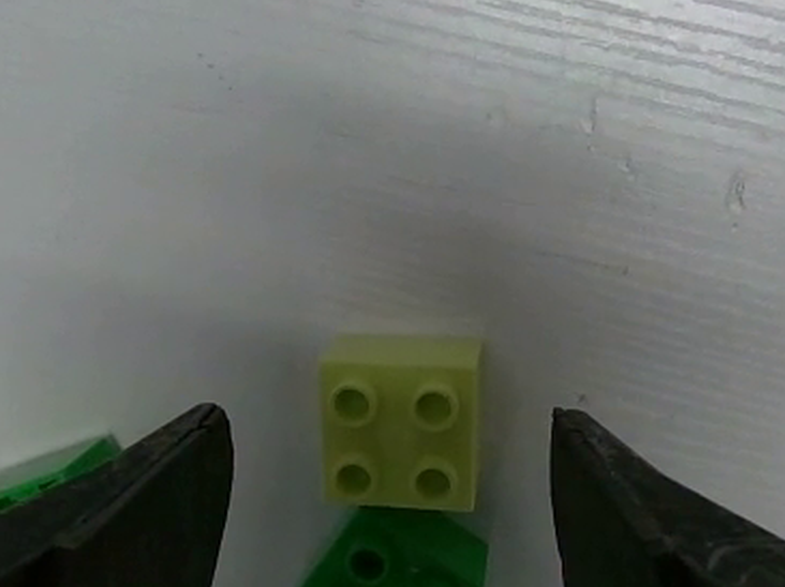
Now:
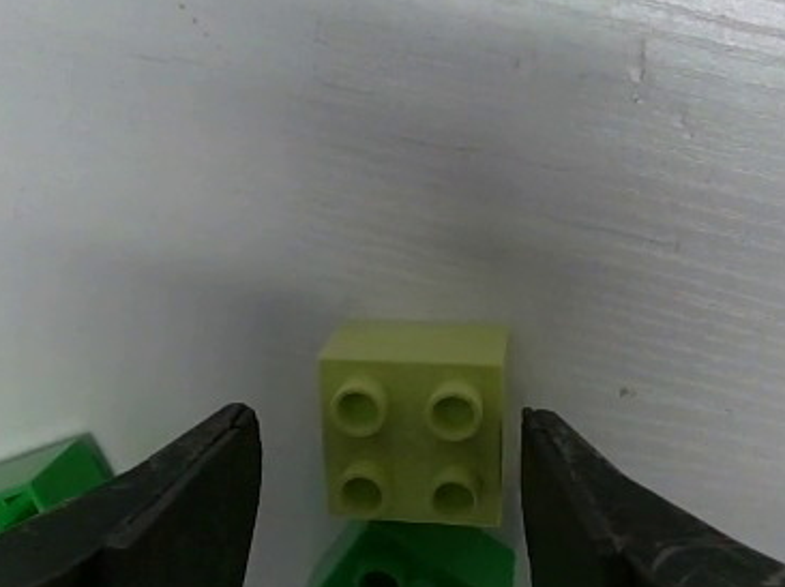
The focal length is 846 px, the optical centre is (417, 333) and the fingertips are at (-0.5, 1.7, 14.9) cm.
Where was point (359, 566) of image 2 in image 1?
[350, 545]
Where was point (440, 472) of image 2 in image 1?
[422, 460]
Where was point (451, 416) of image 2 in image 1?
[432, 411]
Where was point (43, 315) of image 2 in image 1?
[74, 332]
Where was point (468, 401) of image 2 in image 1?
[446, 398]
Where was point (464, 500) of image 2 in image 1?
[442, 485]
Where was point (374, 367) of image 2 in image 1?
[366, 368]
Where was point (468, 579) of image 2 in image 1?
[444, 557]
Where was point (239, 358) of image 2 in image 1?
[243, 367]
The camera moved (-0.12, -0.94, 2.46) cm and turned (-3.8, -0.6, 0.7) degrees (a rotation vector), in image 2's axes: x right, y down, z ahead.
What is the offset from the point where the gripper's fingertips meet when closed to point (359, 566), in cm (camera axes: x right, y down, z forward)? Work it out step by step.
In image 1: (350, 545)
Lens distortion: small
Corrected for the turn = (350, 545) rotated by (3.8, 0.6, -0.7) degrees = (362, 487)
Shift in y = 487 - 566 = -79 px
Pixels from centre = 487 - 333 = 154 px
Depth = (focal length · move down - pixels from centre · move ahead) / shift = (846 · (-0.94) - 154 · 2.46) / (-79) = (-795.24 - 378.84) / (-79) = -1174.08 / (-79) = 14.9 cm
Right of the camera = (x - centre x) · depth / focal length = (359 - 417) · 14.9 / 846 = -1.0 cm
Down from the camera = (y - centre y) · depth / focal length = (566 - 333) · 14.9 / 846 = 4.1 cm
From the fingertips = (right, down, depth) - fingertips = (-1.0, 4.1, 14.9) - (-0.5, 1.7, 14.9) = (-0.5, 2.4, 0.0) cm
Between the fingers? maybe
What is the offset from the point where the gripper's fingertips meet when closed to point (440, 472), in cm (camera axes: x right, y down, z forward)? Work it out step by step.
In image 1: (422, 460)
Lens distortion: small
Corrected for the turn = (422, 460) rotated by (3.8, 0.6, -0.7) degrees = (432, 403)
Shift in y = 403 - 472 = -69 px
Pixels from centre = 403 - 333 = 70 px
Depth = (focal length · move down - pixels from centre · move ahead) / shift = (846 · (-0.94) - 70 · 2.46) / (-69) = (-795.24 - 172.2) / (-69) = -967.44 / (-69) = 14.0 cm
Right of the camera = (x - centre x) · depth / focal length = (440 - 417) · 14.0 / 846 = 0.4 cm
Down from the camera = (y - centre y) · depth / focal length = (472 - 333) · 14.0 / 846 = 2.3 cm
From the fingertips = (right, down, depth) - fingertips = (0.4, 2.3, 14.0) - (-0.5, 1.7, 14.9) = (0.9, 0.6, -0.9) cm
Between the fingers? yes
